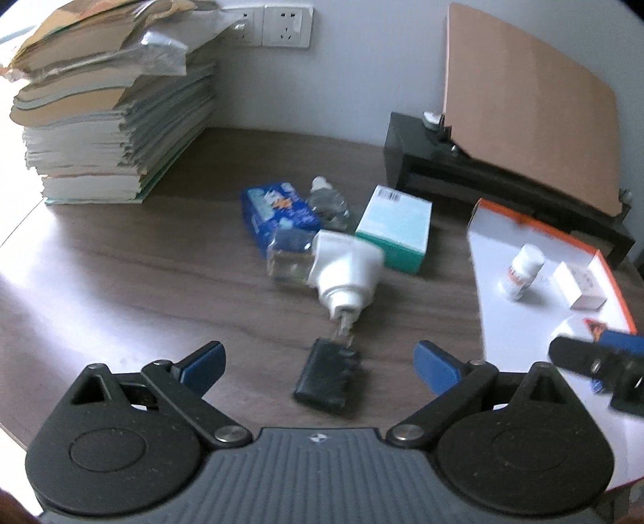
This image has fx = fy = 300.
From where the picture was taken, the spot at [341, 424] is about 0.192 meters away.
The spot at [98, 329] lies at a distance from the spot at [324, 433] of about 0.253 meters.
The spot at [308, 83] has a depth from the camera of 0.467 meters.
